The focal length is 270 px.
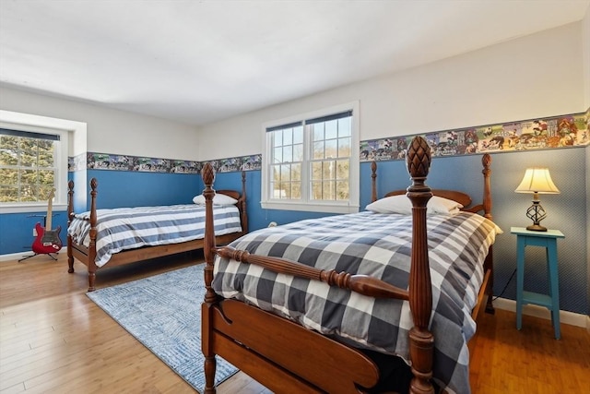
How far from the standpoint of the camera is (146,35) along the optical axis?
2.31 meters

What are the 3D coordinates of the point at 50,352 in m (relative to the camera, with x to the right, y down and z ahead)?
(-1.57, 1.00, 1.70)

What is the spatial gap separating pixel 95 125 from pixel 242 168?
7.67 feet

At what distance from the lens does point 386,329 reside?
0.76 metres

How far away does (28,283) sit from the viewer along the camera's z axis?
288 cm

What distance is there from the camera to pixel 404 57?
8.76 ft

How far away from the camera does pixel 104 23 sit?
7.05ft

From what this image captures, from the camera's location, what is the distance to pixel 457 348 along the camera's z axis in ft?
2.23

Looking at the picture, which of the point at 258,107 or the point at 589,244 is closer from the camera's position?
the point at 589,244

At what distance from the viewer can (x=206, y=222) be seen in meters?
1.34

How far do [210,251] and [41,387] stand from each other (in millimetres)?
1180

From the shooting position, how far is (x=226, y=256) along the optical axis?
1.25 m

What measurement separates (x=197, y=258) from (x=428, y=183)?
10.9 ft

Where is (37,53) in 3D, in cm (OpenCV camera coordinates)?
(-252, -141, 260)

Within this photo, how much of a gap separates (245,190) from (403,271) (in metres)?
3.85

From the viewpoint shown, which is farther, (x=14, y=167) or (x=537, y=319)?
(x=14, y=167)

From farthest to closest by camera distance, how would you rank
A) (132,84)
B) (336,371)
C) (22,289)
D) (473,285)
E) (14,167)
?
(14,167)
(132,84)
(22,289)
(473,285)
(336,371)

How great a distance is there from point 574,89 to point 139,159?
5.56 m

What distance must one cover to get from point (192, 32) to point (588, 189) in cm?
340

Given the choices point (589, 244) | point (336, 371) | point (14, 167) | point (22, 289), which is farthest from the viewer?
point (14, 167)

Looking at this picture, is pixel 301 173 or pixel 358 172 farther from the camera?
pixel 301 173

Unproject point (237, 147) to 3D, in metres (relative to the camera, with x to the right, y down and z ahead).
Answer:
(-1.03, -0.89, 4.73)

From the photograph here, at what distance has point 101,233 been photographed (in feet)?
9.18
